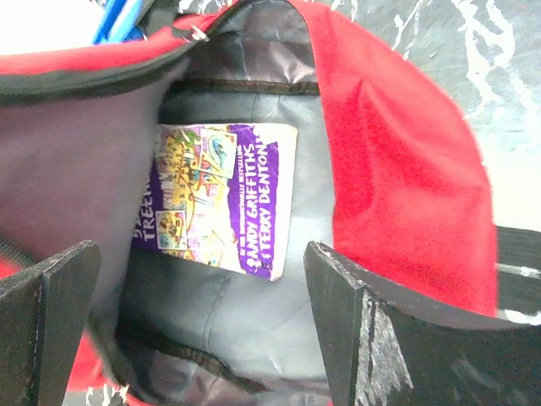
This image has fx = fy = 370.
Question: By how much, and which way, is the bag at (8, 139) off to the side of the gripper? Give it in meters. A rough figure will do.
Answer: 0.09 meters left

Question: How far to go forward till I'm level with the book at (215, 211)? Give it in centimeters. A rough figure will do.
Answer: 13 centimeters

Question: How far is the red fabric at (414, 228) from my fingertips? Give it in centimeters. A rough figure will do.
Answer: 17 centimeters

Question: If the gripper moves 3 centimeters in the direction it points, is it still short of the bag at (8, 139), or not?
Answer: Yes

